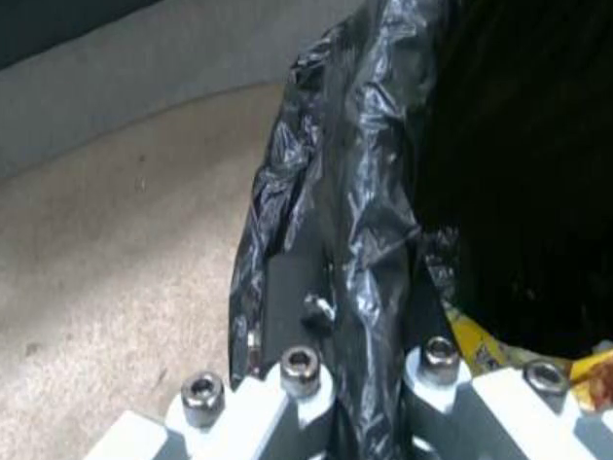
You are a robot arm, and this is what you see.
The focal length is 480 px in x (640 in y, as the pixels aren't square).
Q1. From where this photo was taken, how far away is the spot at pixel (106,346)? (in millimeters) Digits only.
A1. 463

Q2. Relative to the camera, is the spot at pixel (95,151) farther off than the spot at pixel (54,24)? Reply YES or NO.
A2. YES

Q3. Is the spot at pixel (81,441) nearer than 300 mm to the camera or not? Reply YES or NO.
A3. NO

Q4. Not the pixel distance, the real one: how far is the spot at pixel (95,151) from the spot at pixel (54,24)? (in millimeters) Digits only.
A4. 199

Q5. Between the spot at pixel (188,342) and the spot at pixel (122,177), what's closest to the camera?
A5. spot at pixel (188,342)

